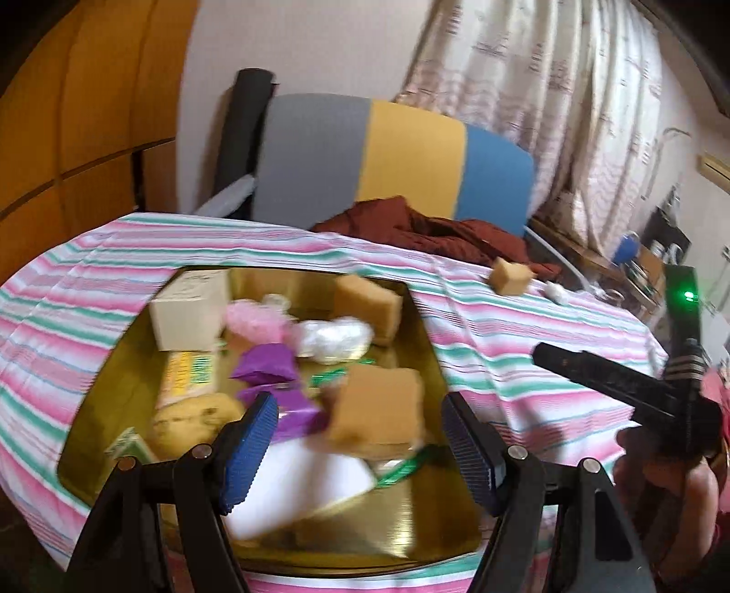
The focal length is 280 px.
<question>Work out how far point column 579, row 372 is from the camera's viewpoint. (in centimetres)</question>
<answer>around 12.3 centimetres</answer>
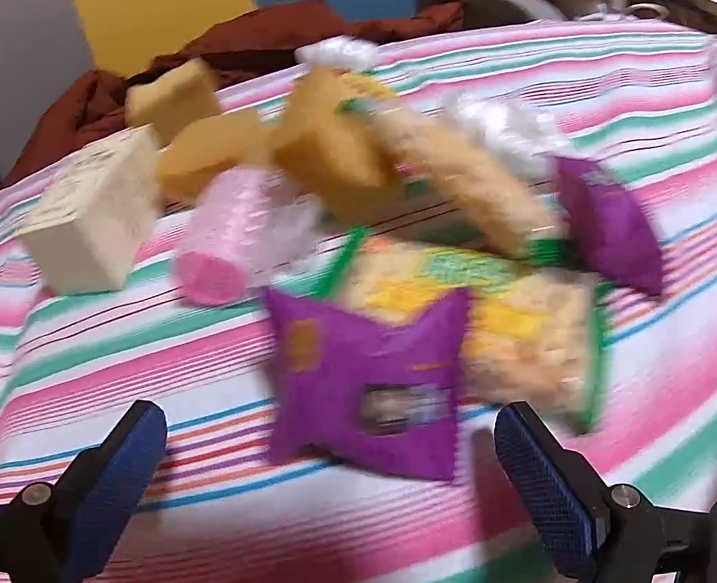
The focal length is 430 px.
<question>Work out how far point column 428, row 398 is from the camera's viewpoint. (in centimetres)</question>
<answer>around 10.9 centimetres</answer>
